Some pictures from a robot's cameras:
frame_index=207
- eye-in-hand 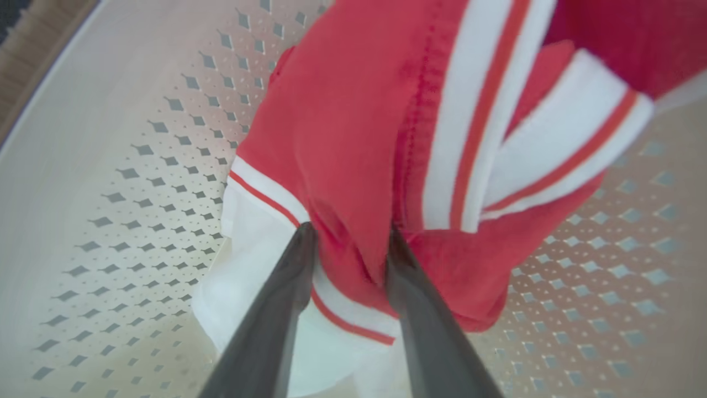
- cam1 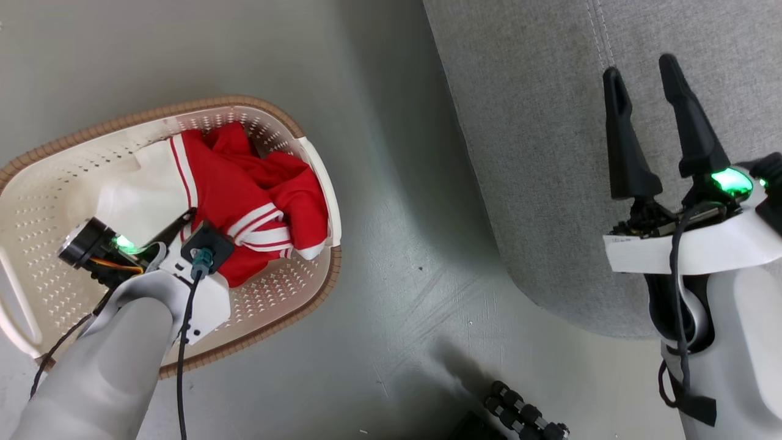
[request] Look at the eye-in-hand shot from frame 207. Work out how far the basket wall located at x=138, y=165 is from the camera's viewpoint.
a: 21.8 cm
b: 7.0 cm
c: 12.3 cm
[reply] c
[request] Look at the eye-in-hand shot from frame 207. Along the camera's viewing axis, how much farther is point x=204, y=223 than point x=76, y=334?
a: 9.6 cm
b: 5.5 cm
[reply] b
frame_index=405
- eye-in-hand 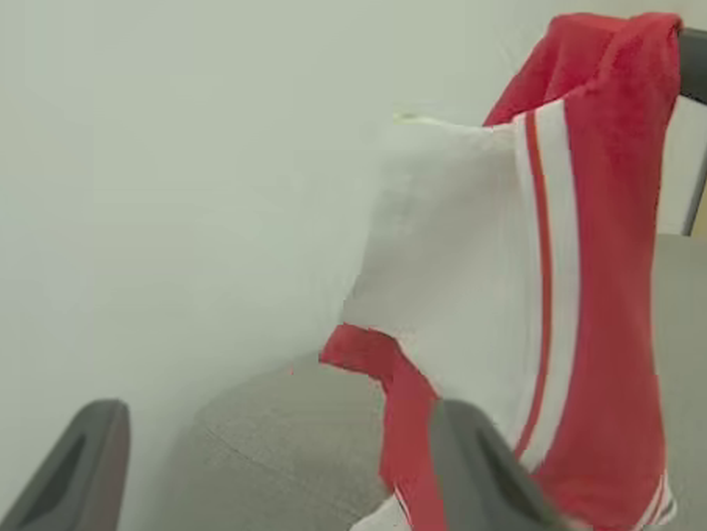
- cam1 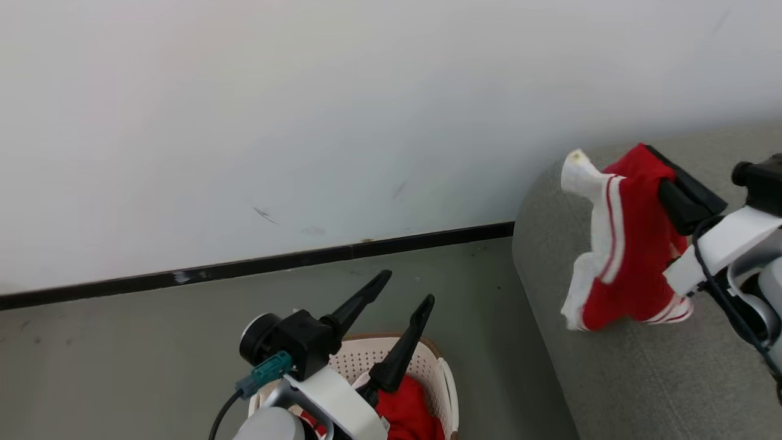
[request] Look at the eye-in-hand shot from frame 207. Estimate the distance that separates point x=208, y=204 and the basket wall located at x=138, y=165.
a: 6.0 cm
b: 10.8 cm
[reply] a
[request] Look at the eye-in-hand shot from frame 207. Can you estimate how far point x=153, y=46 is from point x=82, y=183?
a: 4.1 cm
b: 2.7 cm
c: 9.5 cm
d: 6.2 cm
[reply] d
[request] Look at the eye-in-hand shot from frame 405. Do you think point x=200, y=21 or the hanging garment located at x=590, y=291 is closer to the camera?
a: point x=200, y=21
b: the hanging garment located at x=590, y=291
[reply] b
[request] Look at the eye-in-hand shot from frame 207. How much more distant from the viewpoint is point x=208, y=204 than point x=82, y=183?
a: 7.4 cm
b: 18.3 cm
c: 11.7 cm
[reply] a
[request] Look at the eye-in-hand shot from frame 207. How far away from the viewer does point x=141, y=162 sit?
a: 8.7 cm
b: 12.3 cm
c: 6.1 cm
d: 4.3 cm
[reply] b
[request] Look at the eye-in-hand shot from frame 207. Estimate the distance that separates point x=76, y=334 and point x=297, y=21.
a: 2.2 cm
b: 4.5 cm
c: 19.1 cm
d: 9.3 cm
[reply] c
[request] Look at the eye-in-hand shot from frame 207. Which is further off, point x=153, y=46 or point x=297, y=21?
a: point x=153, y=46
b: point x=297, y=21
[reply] b
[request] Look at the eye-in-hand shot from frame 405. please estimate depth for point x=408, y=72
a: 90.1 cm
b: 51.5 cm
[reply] a
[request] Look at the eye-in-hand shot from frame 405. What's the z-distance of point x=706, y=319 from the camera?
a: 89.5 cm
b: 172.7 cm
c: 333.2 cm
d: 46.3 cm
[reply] a
